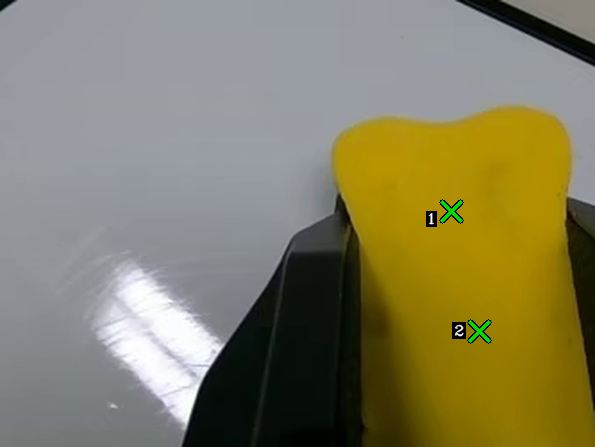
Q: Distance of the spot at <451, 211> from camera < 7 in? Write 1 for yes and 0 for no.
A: 1
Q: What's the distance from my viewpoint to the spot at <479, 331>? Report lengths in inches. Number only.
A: 3.4
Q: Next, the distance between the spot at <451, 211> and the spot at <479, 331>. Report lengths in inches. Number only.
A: 0.7
